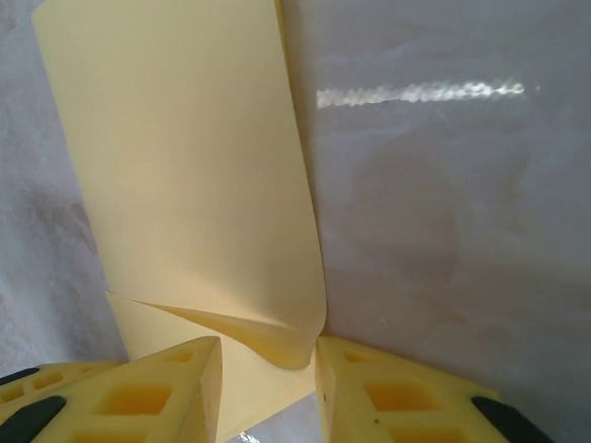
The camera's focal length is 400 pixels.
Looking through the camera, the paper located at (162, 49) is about 95 millimetres away.
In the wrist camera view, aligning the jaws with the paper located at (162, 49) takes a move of 26 millimetres left and 65 millimetres up.
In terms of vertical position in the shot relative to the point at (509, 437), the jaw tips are further up.
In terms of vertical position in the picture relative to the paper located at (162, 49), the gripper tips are further down.
